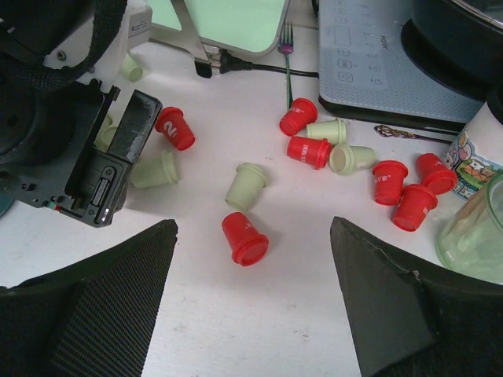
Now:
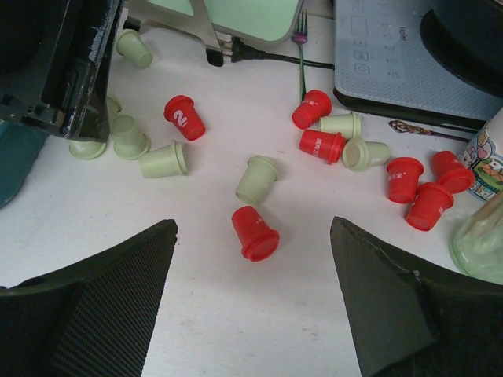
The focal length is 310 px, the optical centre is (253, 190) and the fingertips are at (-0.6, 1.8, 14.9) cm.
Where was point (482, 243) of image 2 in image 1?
[464, 240]
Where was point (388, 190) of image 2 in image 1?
[374, 193]
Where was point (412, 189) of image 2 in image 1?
[397, 191]
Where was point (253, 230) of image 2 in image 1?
[242, 236]
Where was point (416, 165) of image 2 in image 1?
[401, 168]
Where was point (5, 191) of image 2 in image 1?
[1, 205]
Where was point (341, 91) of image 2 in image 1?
[326, 98]
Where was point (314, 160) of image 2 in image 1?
[302, 166]
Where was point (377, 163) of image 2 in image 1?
[363, 167]
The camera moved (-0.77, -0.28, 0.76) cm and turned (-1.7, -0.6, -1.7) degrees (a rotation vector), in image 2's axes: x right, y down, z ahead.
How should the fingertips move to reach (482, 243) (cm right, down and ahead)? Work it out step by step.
In image 1: (464, 240)
Lens distortion: small
Without the rotation = (464, 240) rotated by (1.7, 0.6, 1.7) degrees = (466, 237)
Disparity in x = 466 - 482 = -16 px
Pixels from centre = 466 - 253 = 213 px
Depth = (focal length * move right - pixels from centre * move ahead) / disparity = (310 * (-0.77) - 213 * 0.76) / (-16) = (-238.7 - 161.88) / (-16) = -400.58 / (-16) = 25.0 cm
Right of the camera ≈ 18.7 cm
Down from the camera ≈ 4.3 cm
Offset = (right, down, depth) - fingertips = (18.7, 4.3, 25.0) - (-0.6, 1.8, 14.9) = (19.3, 2.5, 10.1) cm
Between the fingers? no
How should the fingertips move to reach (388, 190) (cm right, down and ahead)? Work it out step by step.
In image 1: (374, 193)
Lens distortion: small
Without the rotation = (374, 193) rotated by (1.7, 0.6, 1.7) degrees = (378, 187)
Disparity in x = 378 - 388 = -10 px
Pixels from centre = 378 - 253 = 125 px
Depth = (focal length * move right - pixels from centre * move ahead) / disparity = (310 * (-0.77) - 125 * 0.76) / (-10) = (-238.7 - 95) / (-10) = -333.7 / (-10) = 33.4 cm
Right of the camera = (x - centre x) * depth / focal length = (388 - 253) * 33.4 / 310 = 14.5 cm
Down from the camera = (y - centre y) * depth / focal length = (190 - 190) * 33.4 / 310 = 0.0 cm
Offset = (right, down, depth) - fingertips = (14.5, 0.0, 33.4) - (-0.6, 1.8, 14.9) = (15.1, -1.8, 18.5) cm
Between the fingers? no
